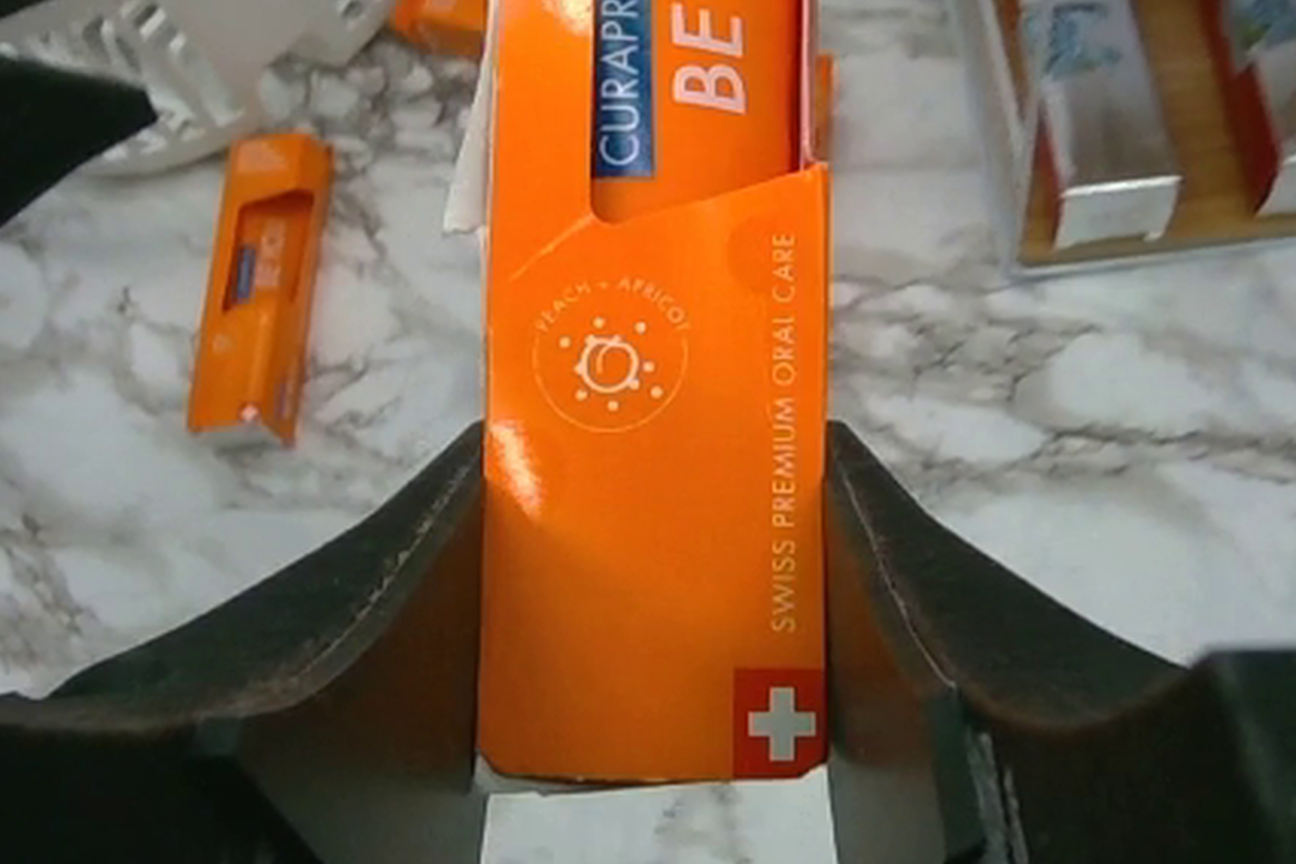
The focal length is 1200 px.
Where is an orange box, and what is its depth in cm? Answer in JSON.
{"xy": [250, 369], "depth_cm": 52.7}
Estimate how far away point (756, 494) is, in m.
0.129
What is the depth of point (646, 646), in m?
0.126
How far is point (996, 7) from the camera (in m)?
0.573
